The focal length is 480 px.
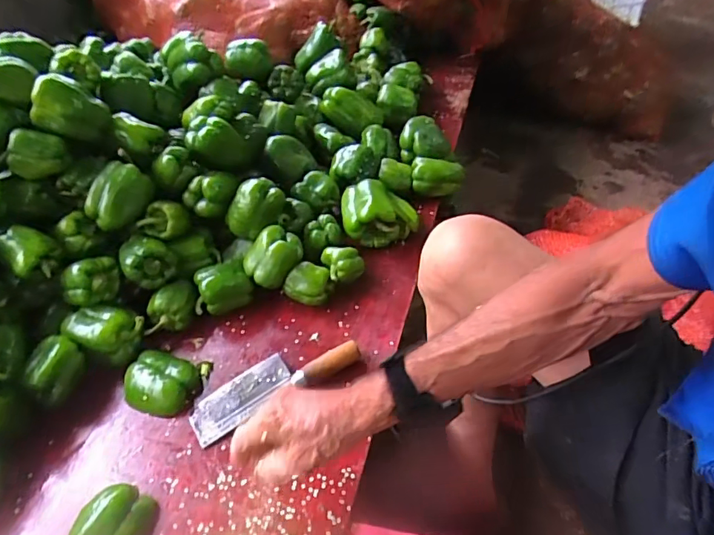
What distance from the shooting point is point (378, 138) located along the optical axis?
909mm

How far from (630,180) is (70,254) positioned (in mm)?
1310

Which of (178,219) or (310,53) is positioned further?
(310,53)

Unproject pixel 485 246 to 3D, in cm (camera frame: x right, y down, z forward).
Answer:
(12.6, -2.1, 47.1)

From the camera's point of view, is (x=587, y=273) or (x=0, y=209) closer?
(x=587, y=273)

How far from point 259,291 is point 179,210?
0.525ft

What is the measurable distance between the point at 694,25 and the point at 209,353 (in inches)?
85.37

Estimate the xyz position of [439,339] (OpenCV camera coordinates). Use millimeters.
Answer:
(73, 63, 423)

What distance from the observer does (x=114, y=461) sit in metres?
0.57

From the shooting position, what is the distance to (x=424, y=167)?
2.754 feet

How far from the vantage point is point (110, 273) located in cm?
66.0

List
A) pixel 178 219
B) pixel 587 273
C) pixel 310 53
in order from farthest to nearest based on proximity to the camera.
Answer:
pixel 310 53 > pixel 178 219 > pixel 587 273

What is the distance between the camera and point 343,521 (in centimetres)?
50.7

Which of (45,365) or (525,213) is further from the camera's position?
(525,213)

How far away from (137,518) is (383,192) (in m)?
0.53

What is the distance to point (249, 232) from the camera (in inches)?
28.20

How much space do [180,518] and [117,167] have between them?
0.45 meters

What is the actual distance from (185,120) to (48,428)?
0.47 m

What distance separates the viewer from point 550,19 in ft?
4.44

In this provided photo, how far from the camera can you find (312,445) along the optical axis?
41.5 centimetres

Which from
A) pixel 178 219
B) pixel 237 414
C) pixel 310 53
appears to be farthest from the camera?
pixel 310 53

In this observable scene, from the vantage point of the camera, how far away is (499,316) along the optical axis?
0.40 metres

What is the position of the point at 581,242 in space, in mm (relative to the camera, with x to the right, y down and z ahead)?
(405, -45, 872)
